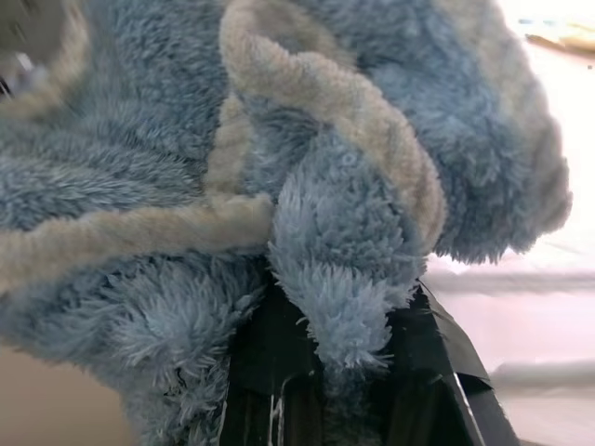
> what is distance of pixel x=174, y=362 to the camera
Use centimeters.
6.2 cm
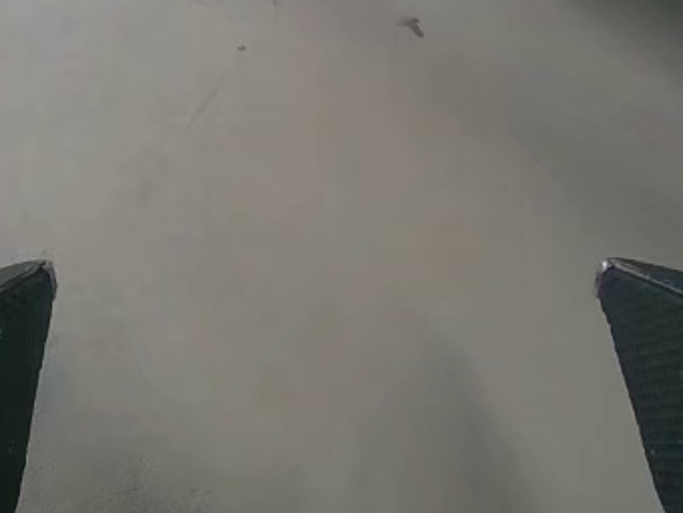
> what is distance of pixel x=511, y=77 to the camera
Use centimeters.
21.2 cm
